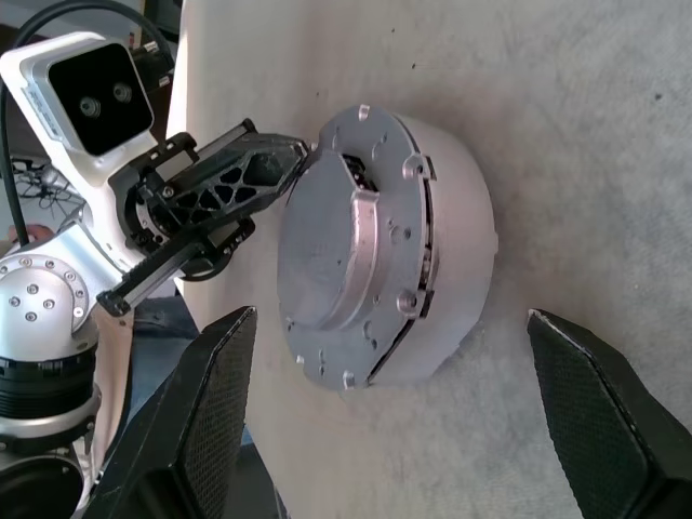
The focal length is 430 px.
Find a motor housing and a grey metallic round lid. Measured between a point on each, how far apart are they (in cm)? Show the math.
Motor housing: at (461, 228), depth ≈ 9.9 cm
Grey metallic round lid: at (346, 254), depth ≈ 11.1 cm
Gap across the image ≈ 2.7 cm
Depth gap = 11.1 - 9.9 = 1.2 cm
Total distance = √(gap across the image² + depth gap²) = √(2.7² + 1.2²) = 3.0 cm
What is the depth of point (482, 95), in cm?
12.7
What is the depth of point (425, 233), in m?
0.093
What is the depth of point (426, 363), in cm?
11.3
